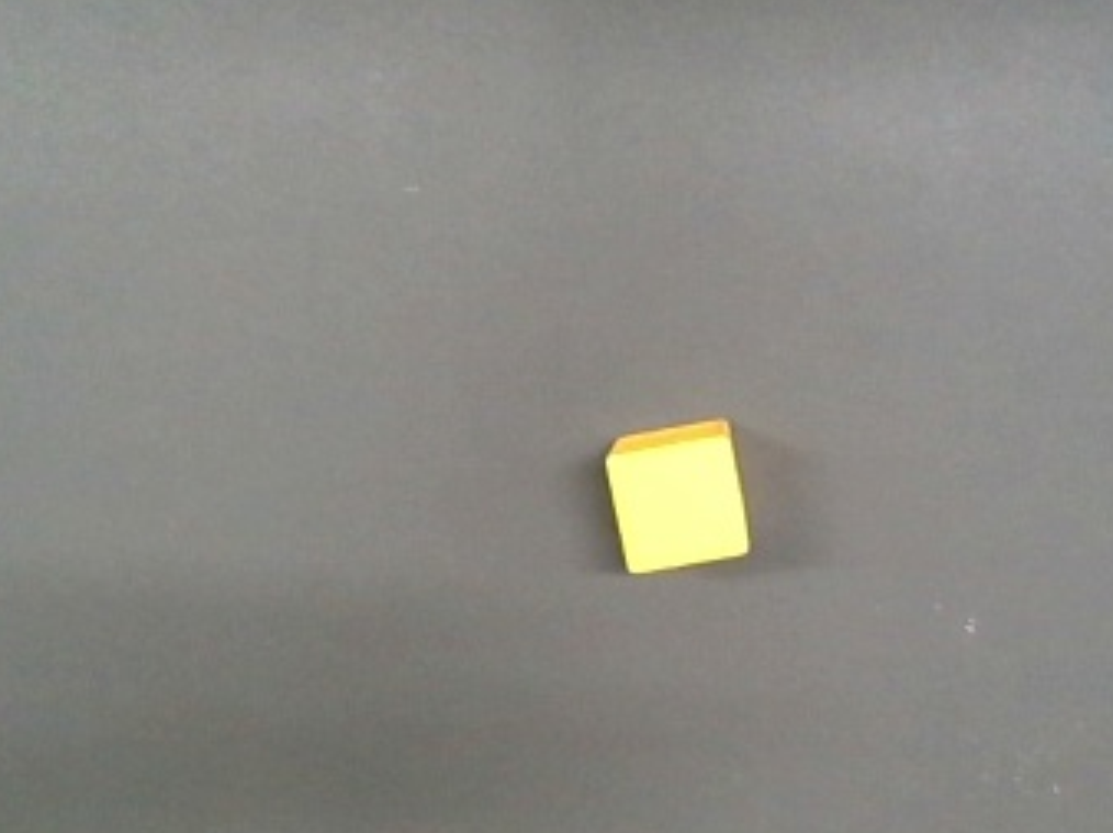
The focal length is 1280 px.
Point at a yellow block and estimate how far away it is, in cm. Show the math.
Location: (673, 479)
Endpoints: (665, 428), (689, 564)
Size in pixels = √((689 - 665)² + (564 - 428)²) = 138 px
True size ≈ 5.7 cm
Depth = focal length × true size / size in pixels = 1280 × 5.7 / 138 = 52.9 cm
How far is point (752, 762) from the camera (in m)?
0.585
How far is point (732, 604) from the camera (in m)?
0.572
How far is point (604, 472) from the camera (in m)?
0.564
